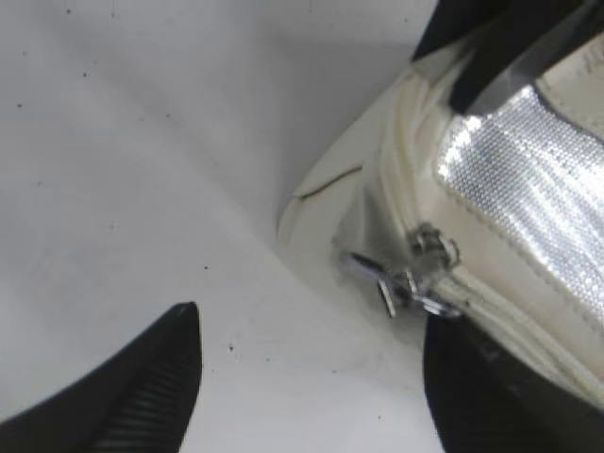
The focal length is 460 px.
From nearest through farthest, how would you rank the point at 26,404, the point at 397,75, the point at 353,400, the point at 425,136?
the point at 425,136 < the point at 26,404 < the point at 353,400 < the point at 397,75

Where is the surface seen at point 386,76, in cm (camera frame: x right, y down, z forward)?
(4.9, -7.9, 27.4)

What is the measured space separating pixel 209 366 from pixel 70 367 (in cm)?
6.0

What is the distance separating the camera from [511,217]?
120 mm

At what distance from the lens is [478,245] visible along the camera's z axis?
0.380ft

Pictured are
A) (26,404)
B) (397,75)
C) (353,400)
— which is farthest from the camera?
(397,75)

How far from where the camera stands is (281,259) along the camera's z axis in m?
0.24

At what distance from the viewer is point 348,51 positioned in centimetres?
27.0

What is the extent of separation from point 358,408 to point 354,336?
0.04 meters

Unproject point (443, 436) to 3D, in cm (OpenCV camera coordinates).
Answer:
(3.2, 5.2, 10.7)

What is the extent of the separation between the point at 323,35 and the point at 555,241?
187 millimetres

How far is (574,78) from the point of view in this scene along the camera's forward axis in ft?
0.43

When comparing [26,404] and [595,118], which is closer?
[595,118]

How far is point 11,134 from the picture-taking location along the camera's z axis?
0.703 ft

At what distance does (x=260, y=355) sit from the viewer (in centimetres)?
22.9

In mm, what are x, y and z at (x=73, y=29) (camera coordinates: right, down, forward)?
(-112, -89, 229)

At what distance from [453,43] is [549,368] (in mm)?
83

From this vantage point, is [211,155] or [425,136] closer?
[425,136]

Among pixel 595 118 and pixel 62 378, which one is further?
pixel 62 378

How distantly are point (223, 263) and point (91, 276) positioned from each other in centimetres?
6.0

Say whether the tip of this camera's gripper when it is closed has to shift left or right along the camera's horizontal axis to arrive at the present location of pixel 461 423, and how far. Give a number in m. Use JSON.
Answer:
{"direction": "right", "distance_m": 0.030}

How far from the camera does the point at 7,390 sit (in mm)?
199

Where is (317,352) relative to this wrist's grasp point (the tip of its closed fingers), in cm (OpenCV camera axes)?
(0.5, 3.7, 11.7)

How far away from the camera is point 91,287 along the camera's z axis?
0.21 metres

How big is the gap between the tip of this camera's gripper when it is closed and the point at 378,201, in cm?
4.2

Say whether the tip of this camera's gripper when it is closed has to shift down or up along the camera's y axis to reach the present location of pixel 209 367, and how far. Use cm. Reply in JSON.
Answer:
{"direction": "down", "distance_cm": 3.9}
